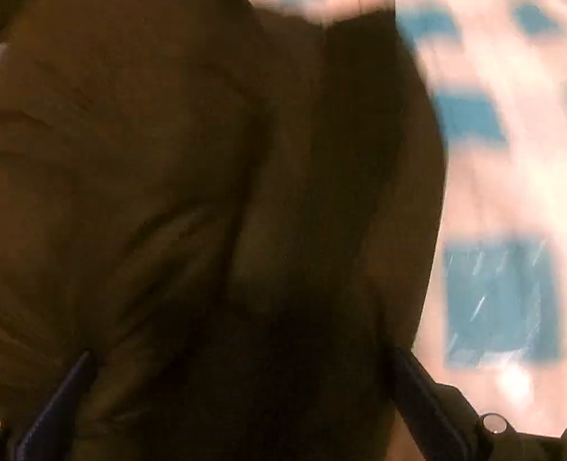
Tell me the distance between the point at (499, 249) and the point at (256, 159).
A: 33.8 centimetres
B: 20.2 centimetres
C: 12.1 centimetres
Answer:
C
what's the real distance the point at (356, 283) to the point at (480, 305)
A: 5.8 centimetres
B: 3.8 centimetres
C: 2.5 centimetres
Answer:
A
For this image, is the camera closer to the point at (499, 249) or not, when compared with the point at (492, 95)?
A: Yes
B: No
Answer:
A
For this image, determine the depth of the point at (256, 159).
A: 16.1 centimetres
B: 25.5 centimetres
Answer:
A
Tell me how far into the scene the point at (412, 328) sits, measured from the camera.
A: 8.9 centimetres
B: 12.8 centimetres
C: 18.5 centimetres
Answer:
B
Any idea how far the point at (492, 95) is from the point at (421, 211)?
A: 91.4 centimetres
B: 10.6 centimetres
C: 21.8 centimetres
D: 44.6 centimetres
Answer:
B
camera to the point at (480, 305) distance pls
A: 8.0 centimetres
B: 20.8 centimetres
C: 33.6 centimetres
D: 12.9 centimetres
Answer:
D
Work out how far the point at (421, 211) is from the camera's viewpoint.
A: 44.4 centimetres
B: 78.1 centimetres
C: 14.3 centimetres
D: 25.2 centimetres
Answer:
C
